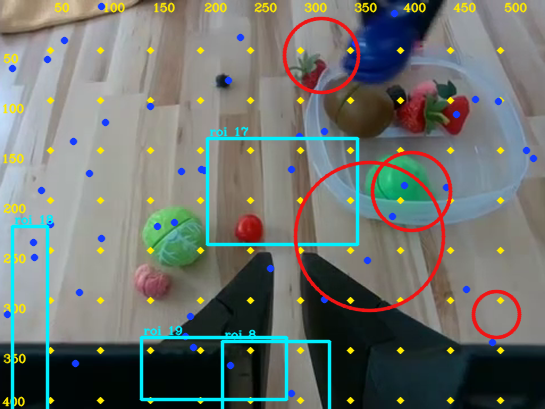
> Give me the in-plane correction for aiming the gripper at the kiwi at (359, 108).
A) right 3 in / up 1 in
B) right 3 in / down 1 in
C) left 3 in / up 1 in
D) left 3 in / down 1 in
A
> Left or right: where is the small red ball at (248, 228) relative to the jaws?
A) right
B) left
B
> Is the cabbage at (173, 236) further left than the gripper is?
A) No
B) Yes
B
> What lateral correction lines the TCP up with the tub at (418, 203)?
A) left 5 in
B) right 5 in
B
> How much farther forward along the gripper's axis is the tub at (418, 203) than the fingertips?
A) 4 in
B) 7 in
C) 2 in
B
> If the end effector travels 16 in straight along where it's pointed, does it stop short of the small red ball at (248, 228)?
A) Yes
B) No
B
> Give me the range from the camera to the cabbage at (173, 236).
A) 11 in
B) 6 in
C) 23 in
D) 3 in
A
